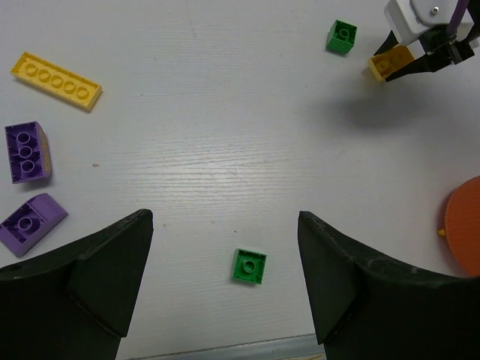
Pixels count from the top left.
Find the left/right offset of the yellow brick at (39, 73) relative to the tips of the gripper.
22.2 centimetres to the left
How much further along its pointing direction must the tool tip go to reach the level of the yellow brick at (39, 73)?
22.9 centimetres
